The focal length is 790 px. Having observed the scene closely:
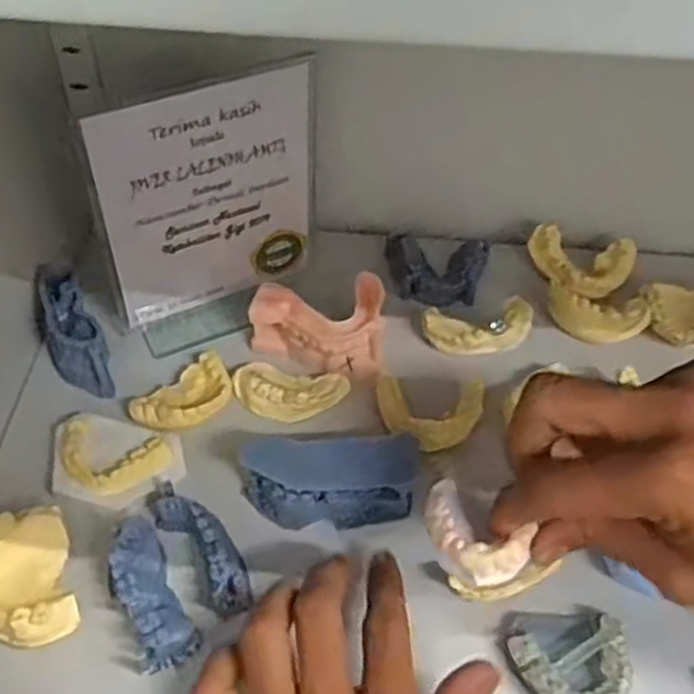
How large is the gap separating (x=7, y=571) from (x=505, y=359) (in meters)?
0.33

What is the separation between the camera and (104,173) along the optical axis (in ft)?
1.38

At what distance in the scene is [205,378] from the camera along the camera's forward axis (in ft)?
1.60

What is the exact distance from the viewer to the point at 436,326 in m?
0.52

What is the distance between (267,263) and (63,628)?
0.839 feet

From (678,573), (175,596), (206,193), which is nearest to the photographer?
(678,573)

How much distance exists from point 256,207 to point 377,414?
0.15 m

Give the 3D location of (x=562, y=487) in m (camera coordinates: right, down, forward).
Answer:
(0.081, 0.053, 0.301)

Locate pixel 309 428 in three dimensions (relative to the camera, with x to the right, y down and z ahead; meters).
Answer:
(-0.023, 0.050, 0.481)

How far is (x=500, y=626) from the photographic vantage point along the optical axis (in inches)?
16.10

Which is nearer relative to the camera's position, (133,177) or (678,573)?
(678,573)

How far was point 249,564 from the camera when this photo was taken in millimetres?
436

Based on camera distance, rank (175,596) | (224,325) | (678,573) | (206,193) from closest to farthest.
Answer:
(678,573)
(175,596)
(206,193)
(224,325)

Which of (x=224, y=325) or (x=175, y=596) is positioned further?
(x=224, y=325)

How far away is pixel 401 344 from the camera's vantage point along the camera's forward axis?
1.761 feet

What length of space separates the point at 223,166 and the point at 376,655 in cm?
27.6

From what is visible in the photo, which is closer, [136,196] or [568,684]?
[568,684]

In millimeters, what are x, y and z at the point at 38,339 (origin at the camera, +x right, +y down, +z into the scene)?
(-193, -5, 491)

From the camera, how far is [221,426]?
0.47 metres

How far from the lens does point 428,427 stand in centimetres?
45.6

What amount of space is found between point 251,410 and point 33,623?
0.17 meters

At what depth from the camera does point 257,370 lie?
494mm

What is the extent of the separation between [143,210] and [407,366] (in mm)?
198
